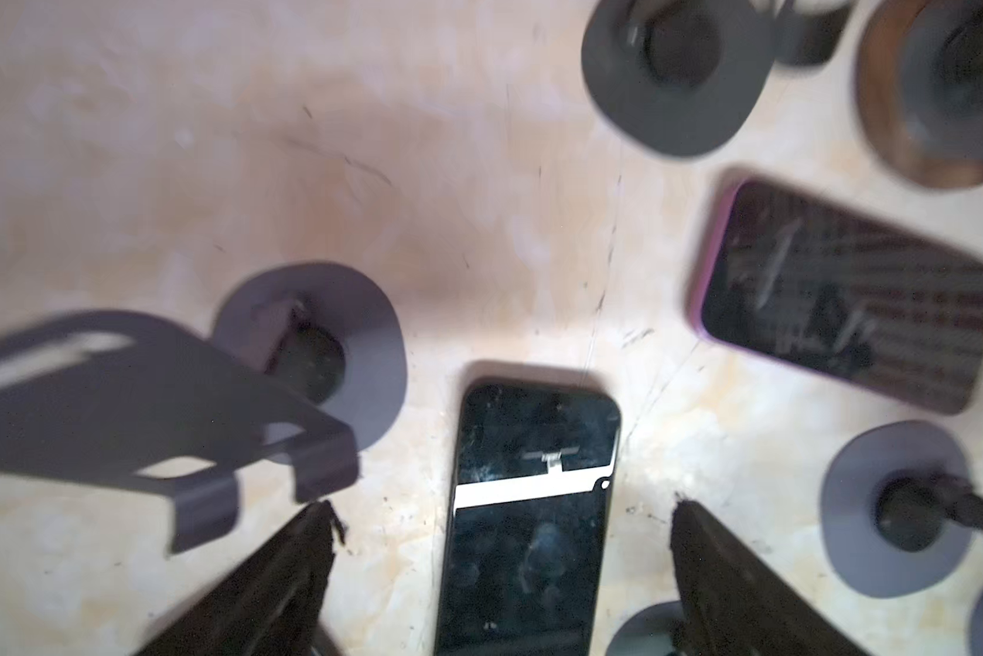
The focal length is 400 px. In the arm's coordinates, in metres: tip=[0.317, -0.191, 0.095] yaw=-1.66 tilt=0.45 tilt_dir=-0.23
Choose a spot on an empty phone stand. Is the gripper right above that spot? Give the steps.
Empty phone stand: at (132, 402)
Going straight down, the gripper lands at: (484, 418)
Error right in the image ~ -0.074 m
Error up in the image ~ 0.033 m
Image right, in the arm's axes = (cos(yaw), sin(yaw)) = (cos(-1.66), sin(-1.66)) = (-0.089, -0.996)
Image up, in the arm's axes = (-sin(yaw), cos(yaw)) = (0.996, -0.089)
Move = error right * image right + error up * image up = -0.074 * (-0.089, -0.996) + 0.033 * (0.996, -0.089) = (0.039, 0.071) m
Goal = tip + move = (0.317, -0.191) + (0.039, 0.071) = (0.356, -0.120) m
Length of the move = sqrt(0.039**2 + 0.071**2) = 0.081 m
Lined up (within 0.02 m)? 0.081 >= 0.02, so no
